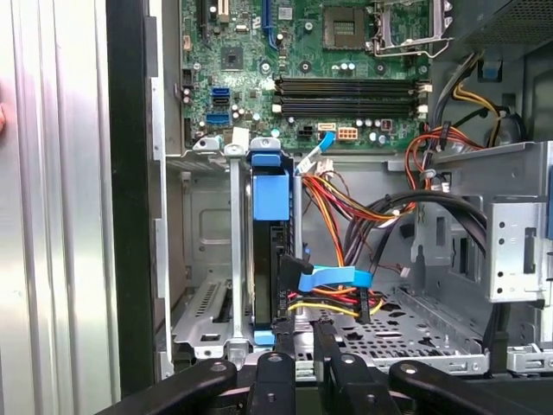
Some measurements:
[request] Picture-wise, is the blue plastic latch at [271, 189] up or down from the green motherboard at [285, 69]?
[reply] Down.
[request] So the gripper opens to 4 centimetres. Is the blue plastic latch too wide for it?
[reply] No.
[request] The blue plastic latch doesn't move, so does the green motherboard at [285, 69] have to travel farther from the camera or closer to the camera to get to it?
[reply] Closer.
